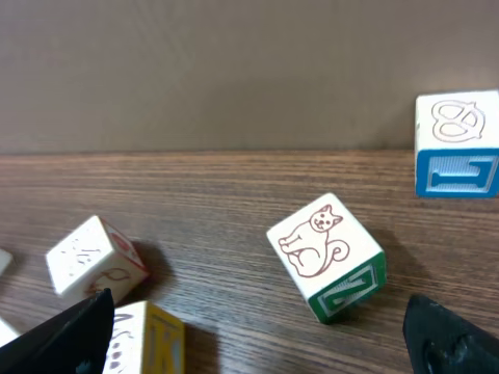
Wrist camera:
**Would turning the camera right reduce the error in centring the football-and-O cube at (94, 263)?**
no

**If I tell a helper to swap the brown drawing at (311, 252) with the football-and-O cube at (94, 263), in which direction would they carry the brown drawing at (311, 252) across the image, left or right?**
left

